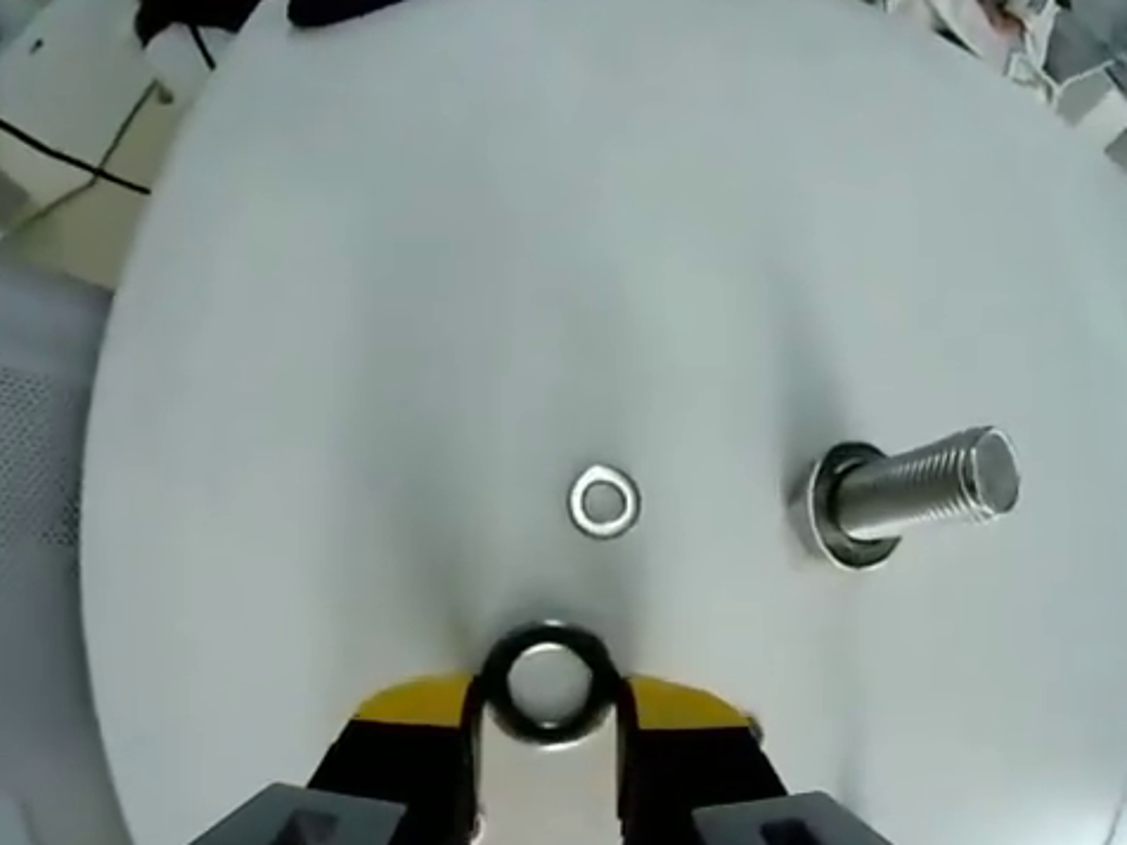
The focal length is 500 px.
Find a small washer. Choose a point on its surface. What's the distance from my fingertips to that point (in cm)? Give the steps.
Where the fingertips would meet: pixel (542, 692), depth ≈ 12.5 cm
Small washer: pixel (597, 476), depth ≈ 13.1 cm
Ahead = object depth - fingertip depth = 13.1 - 12.5 = 0.6 cm
Right of the fingertips ≈ 1.4 cm
Down from the fingertips ≈ -5.8 cm
Total distance = √(ahead² + right² + down²) = √(0.6² + 1.4² + (-5.8)²) = 6.0 cm
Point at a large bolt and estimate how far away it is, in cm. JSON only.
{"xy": [867, 498], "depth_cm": 9.6}
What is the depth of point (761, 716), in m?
0.12
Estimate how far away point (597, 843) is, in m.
0.11
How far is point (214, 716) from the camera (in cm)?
11.9
